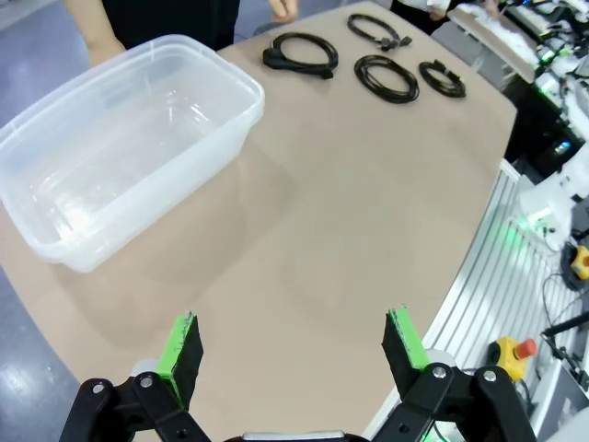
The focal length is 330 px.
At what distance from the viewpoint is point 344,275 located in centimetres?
44.0

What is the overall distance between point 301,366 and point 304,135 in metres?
0.355

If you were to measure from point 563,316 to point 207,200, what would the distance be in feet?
3.237

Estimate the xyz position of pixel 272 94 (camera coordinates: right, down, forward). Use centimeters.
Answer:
(-3.7, -23.7, 56.7)

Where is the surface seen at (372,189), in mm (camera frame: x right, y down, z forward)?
(125, -59, 520)

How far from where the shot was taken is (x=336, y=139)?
552 millimetres

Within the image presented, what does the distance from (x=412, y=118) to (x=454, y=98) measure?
8.22 inches

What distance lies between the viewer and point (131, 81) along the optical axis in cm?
44.5

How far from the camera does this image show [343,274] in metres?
0.440

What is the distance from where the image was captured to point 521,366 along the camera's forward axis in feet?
1.731

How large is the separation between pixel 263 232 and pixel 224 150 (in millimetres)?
119

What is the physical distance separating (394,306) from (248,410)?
0.237 metres

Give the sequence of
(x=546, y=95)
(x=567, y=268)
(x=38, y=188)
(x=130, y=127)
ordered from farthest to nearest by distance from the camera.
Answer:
(x=546, y=95) > (x=567, y=268) > (x=130, y=127) > (x=38, y=188)

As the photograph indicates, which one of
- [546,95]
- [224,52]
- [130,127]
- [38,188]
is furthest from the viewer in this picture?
[546,95]

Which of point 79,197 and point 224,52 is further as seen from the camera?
point 224,52

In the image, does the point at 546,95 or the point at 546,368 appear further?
the point at 546,95

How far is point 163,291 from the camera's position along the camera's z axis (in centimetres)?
37.1

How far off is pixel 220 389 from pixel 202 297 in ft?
0.359

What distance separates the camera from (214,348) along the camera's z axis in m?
0.358

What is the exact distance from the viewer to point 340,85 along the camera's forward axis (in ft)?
2.057

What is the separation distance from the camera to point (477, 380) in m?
0.086

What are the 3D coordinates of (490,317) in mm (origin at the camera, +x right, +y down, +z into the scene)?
(448, 206, 646)

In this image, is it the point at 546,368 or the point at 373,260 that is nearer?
the point at 373,260
